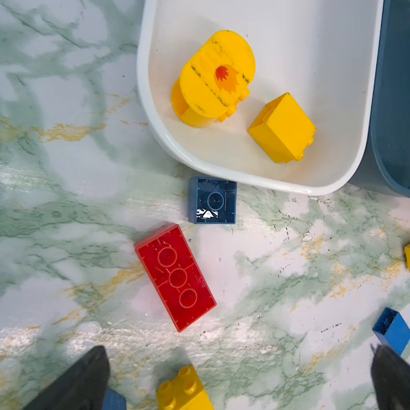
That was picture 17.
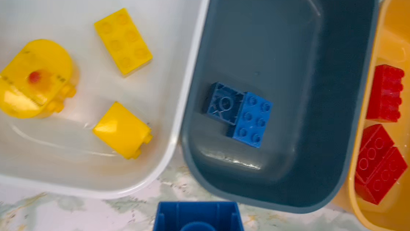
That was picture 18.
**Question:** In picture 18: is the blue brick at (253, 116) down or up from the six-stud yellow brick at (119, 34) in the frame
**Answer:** down

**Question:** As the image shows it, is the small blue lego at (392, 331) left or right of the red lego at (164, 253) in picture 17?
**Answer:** right

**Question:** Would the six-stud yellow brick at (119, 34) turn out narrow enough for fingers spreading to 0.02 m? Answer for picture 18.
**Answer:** no

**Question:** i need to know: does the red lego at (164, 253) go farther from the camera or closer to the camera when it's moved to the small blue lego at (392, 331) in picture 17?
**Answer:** farther

